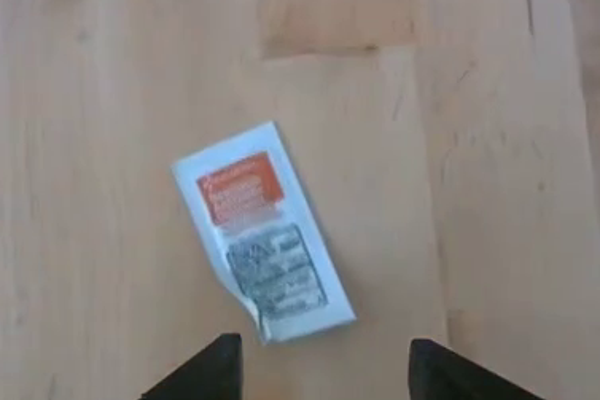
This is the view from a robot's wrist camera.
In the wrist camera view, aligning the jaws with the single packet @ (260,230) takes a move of 0.017 m to the left and 0.016 m up.
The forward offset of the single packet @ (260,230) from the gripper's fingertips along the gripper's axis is 0.045 m.
